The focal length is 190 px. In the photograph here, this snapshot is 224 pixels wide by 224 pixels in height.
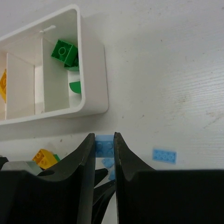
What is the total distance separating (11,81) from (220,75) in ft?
1.092

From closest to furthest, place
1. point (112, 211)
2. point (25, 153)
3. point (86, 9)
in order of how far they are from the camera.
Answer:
point (112, 211)
point (86, 9)
point (25, 153)

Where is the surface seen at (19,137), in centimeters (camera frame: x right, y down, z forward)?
(-19.5, 5.4, 38.8)

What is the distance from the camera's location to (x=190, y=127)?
0.248 metres

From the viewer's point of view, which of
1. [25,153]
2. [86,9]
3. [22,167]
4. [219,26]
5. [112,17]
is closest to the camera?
[22,167]

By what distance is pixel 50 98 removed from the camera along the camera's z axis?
0.289 meters

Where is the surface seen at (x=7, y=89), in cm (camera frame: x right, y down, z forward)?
(-18.1, -3.8, 31.7)

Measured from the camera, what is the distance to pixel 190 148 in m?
0.246

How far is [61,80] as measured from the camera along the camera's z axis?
321 mm

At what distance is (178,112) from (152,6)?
0.563 ft

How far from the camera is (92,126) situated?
1.031 ft

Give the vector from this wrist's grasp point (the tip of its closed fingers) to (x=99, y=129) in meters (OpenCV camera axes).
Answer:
(-0.015, 0.010, 0.158)

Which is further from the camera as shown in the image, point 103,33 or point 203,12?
point 103,33

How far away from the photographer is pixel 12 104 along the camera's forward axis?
1.055 feet

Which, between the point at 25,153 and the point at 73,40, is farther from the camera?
the point at 25,153

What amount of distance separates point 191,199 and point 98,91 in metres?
0.236

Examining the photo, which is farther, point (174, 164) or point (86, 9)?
point (86, 9)

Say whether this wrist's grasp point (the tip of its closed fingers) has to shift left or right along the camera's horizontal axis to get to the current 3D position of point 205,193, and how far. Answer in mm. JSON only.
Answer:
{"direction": "right", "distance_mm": 21}

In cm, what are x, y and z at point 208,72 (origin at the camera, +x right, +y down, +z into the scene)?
(12.9, -5.3, 24.5)

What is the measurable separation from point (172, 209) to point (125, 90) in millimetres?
270

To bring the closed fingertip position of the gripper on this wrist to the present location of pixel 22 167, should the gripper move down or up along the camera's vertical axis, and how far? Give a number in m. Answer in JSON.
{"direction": "down", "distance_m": 0.023}

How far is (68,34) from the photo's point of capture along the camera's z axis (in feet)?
0.948

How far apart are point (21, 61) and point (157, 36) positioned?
0.255 metres

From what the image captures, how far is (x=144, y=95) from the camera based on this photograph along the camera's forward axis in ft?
0.921

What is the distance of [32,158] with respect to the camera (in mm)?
367

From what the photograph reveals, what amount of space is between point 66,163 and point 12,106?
281 millimetres

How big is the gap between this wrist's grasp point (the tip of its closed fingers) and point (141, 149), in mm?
139
